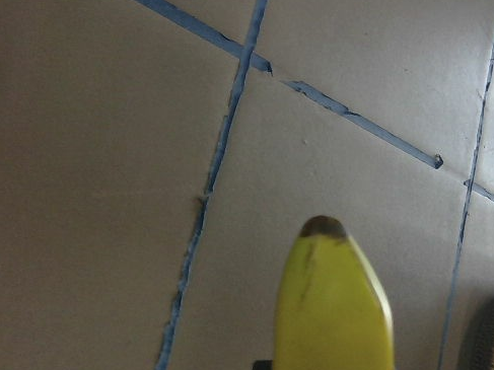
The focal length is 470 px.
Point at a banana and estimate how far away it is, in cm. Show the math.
Position in the image: (333, 309)
Edges: (278, 295), (384, 295)
Size in pixels = 384 - 278 = 106 px
Physical size ≈ 3.4 cm
Depth = focal length × physical size / size in pixels = 470 × 3.4 / 106 = 15.1 cm
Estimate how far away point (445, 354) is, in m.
0.58
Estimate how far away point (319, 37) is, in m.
0.40
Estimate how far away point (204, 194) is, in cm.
32.4
